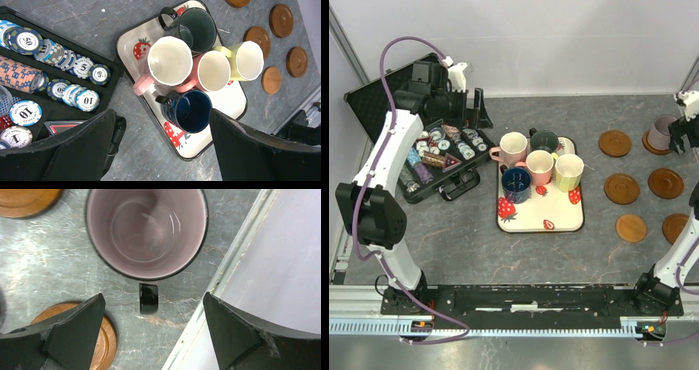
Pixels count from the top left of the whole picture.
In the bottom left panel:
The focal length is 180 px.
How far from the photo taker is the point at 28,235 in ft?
0.643

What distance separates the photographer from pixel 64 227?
0.201m

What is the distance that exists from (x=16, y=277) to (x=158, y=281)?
6.68 inches

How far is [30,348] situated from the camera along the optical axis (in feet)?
0.199

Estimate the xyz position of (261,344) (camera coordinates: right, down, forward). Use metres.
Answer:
(0.040, 0.026, 0.070)

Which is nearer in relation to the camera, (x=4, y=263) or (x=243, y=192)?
(x=4, y=263)

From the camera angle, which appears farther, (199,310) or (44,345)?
(199,310)

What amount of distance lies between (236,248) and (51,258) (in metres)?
0.250

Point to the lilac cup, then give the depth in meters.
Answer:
[146,224], 0.208 meters

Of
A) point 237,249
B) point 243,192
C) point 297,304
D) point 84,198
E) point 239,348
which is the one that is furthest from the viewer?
point 237,249

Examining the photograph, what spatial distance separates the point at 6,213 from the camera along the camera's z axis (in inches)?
7.05

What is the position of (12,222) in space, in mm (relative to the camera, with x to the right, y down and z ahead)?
(-166, -64, 191)

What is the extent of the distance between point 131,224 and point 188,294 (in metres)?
0.118

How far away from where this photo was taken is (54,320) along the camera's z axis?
0.289 ft

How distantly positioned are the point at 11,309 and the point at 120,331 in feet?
0.436

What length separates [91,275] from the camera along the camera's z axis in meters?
0.215

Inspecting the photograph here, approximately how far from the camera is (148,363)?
249mm

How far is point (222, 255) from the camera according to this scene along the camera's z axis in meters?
0.239
